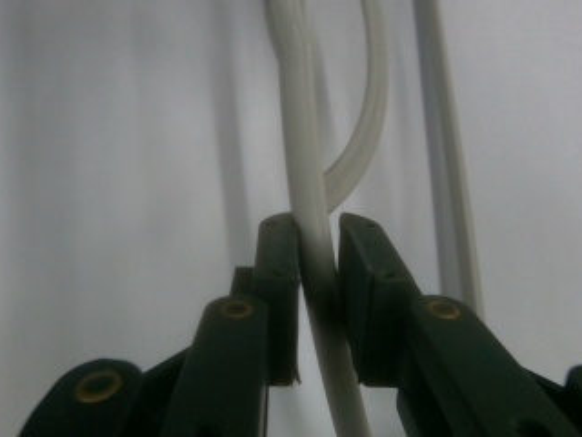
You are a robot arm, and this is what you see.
### closest to cam between pixel (13, 399) and pixel (455, 40)?
pixel (13, 399)

### closest to cam between pixel (80, 235) and pixel (526, 81)?
pixel (80, 235)

### What's the spatial distance between pixel (106, 110) and pixel (428, 104) (mm)?
139

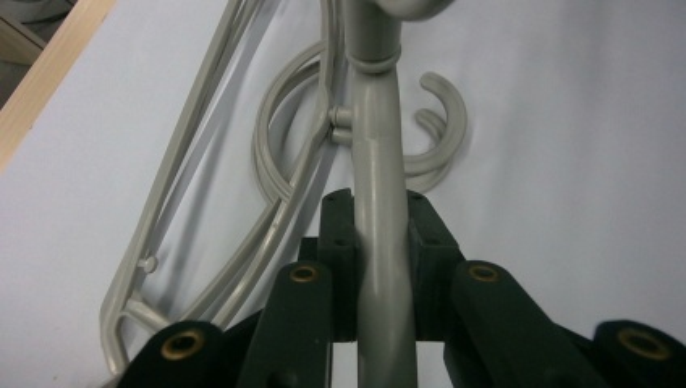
### closest to cam between pixel (167, 31) and pixel (309, 248)?
pixel (309, 248)

### closest to cam between pixel (646, 28) and pixel (533, 353)?
pixel (533, 353)

### What's the spatial distance between pixel (452, 220) and pixel (646, 28) (mm)?
171

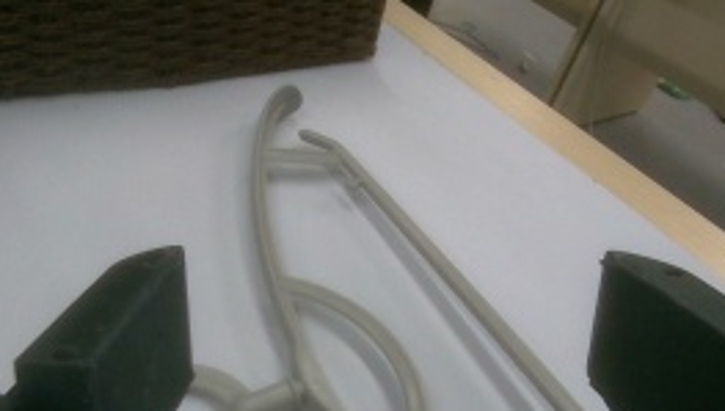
### closest to cam between pixel (450, 279) and pixel (351, 108)?
pixel (450, 279)

### closest to cam between pixel (489, 158) and pixel (715, 211)?
pixel (489, 158)

### What's the spatial distance between pixel (315, 37) and pixel (489, 158) (mm)?
164

